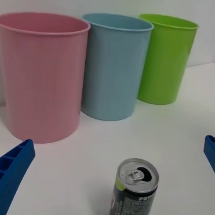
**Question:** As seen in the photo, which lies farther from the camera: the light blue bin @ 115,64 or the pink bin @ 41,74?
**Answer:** light blue bin

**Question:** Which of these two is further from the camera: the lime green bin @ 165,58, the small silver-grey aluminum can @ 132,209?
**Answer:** lime green bin

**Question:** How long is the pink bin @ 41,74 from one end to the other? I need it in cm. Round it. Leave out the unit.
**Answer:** 27

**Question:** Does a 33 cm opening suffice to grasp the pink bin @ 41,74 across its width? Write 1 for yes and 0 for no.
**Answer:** 1

